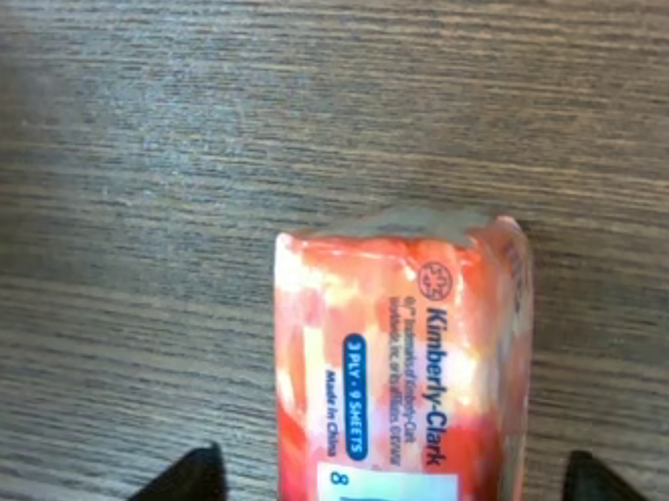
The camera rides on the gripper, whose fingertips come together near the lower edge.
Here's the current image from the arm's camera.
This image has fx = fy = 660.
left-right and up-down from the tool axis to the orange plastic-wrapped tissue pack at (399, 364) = 1 millimetre right, 30 millimetres up
